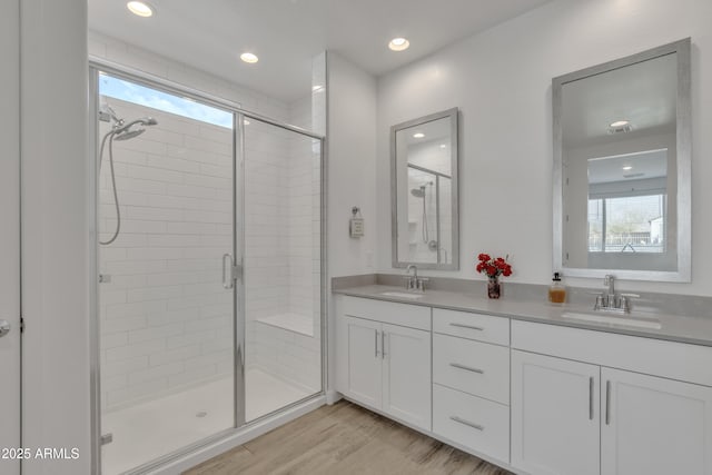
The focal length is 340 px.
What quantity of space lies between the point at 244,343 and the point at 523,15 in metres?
2.91

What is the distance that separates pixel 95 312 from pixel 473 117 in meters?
2.61

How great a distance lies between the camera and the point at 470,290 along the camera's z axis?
247 centimetres

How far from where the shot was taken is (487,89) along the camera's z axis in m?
2.43

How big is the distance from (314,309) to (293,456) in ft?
3.37

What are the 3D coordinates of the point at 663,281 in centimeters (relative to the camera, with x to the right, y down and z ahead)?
(161, 23, 177)

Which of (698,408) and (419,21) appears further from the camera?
(419,21)

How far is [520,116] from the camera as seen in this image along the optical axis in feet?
7.46

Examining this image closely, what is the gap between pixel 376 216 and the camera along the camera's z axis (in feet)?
10.1

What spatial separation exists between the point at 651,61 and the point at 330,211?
213cm

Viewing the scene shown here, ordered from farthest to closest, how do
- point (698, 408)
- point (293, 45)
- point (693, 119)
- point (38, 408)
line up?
point (293, 45) > point (693, 119) > point (698, 408) > point (38, 408)

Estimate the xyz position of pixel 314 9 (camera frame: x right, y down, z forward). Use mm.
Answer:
(-272, -1487, 2203)

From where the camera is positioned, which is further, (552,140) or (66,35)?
(552,140)

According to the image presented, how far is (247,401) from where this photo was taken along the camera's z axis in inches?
91.6

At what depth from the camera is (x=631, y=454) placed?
144 centimetres

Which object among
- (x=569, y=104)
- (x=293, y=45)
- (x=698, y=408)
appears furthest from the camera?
(x=293, y=45)

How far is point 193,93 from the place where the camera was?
195 cm

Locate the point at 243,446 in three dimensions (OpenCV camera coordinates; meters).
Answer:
(-0.70, 1.29, 2.09)

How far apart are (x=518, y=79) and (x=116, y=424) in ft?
11.2

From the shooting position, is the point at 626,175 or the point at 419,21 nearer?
the point at 626,175

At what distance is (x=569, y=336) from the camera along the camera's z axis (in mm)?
1587

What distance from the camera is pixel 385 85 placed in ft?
9.97

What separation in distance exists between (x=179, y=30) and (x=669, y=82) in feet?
9.99
